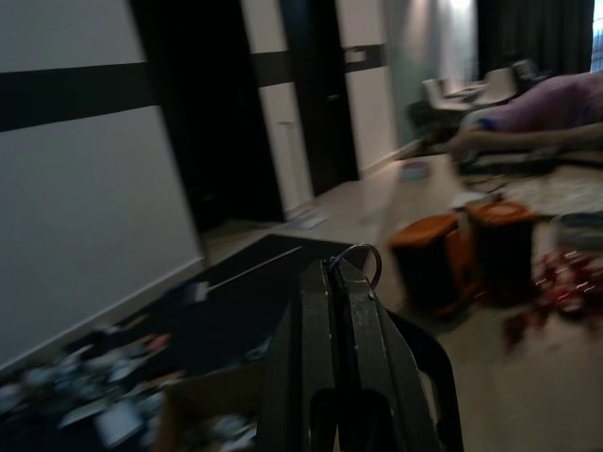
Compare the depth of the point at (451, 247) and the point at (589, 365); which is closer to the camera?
the point at (589, 365)
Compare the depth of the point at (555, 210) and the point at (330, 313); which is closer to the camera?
the point at (330, 313)
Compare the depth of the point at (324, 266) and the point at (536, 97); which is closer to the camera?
the point at (324, 266)
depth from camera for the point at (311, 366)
~7.0 cm
